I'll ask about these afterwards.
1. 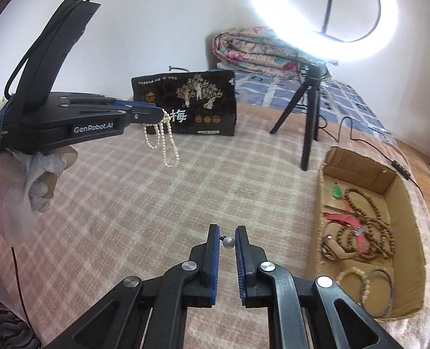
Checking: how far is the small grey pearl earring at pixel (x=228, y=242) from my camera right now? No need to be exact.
5in

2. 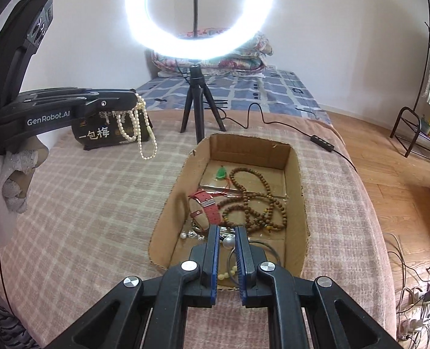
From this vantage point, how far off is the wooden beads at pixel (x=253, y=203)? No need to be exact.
12in

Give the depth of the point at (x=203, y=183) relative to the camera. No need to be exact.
13in

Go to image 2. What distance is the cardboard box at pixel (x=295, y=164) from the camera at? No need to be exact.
12in

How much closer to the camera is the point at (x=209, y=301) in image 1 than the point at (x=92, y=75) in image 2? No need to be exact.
23in

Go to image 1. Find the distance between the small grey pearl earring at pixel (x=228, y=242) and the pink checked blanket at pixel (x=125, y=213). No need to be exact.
8in

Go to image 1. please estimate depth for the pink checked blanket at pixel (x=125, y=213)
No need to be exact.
10in

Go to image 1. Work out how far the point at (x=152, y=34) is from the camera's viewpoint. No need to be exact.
23in

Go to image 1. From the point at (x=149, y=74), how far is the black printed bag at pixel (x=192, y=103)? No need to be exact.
18in

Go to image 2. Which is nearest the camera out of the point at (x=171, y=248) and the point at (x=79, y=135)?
the point at (x=171, y=248)

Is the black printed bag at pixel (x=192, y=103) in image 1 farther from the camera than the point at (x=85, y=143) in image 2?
no

